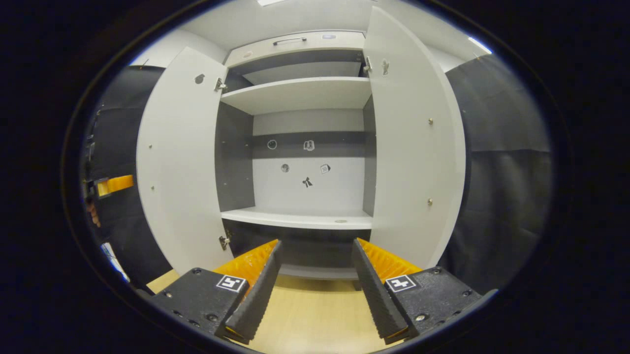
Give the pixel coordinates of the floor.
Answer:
(305,314)

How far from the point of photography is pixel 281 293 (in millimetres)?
427

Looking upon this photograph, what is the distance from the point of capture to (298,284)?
1.595ft

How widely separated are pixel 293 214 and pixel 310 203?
0.13m

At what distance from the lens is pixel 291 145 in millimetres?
639

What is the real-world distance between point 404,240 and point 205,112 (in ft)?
2.01

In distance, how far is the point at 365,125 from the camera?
54.8 centimetres

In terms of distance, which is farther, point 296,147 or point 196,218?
point 296,147

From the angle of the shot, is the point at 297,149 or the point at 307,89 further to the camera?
the point at 297,149

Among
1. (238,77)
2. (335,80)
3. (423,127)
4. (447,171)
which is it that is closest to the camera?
(447,171)

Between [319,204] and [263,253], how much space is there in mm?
552

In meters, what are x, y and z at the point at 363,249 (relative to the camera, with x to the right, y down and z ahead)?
(0.042, 0.069, 0.124)

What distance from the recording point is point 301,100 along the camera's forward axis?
48.4cm

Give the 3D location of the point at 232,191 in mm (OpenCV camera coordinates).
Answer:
(-325, 47, 554)

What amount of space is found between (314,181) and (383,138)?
397 millimetres

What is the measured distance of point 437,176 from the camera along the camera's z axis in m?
0.12

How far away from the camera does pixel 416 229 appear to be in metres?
0.16

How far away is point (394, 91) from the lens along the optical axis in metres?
0.20

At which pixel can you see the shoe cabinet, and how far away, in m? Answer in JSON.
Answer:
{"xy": [300, 93], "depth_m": 0.427}

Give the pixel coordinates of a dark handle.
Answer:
(289, 40)
